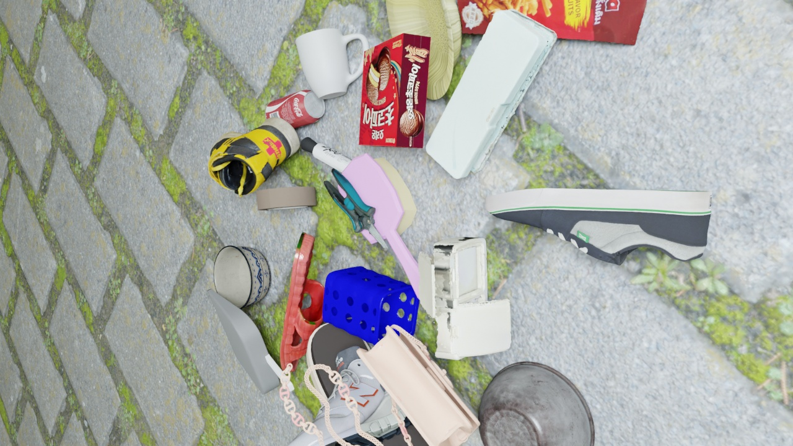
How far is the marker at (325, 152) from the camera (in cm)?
89.5
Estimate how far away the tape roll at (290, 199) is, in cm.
91.1
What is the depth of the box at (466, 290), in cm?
66.1
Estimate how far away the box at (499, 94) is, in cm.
66.8
